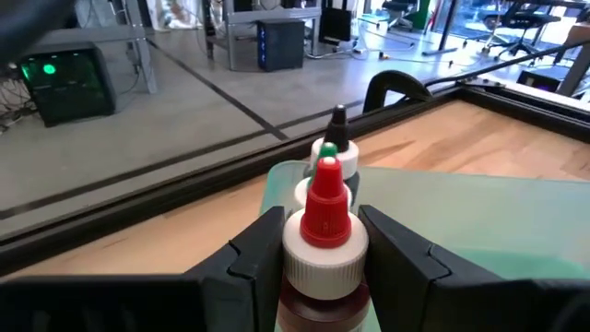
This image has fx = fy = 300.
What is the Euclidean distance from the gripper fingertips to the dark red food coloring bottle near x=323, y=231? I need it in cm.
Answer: approx. 2.4cm
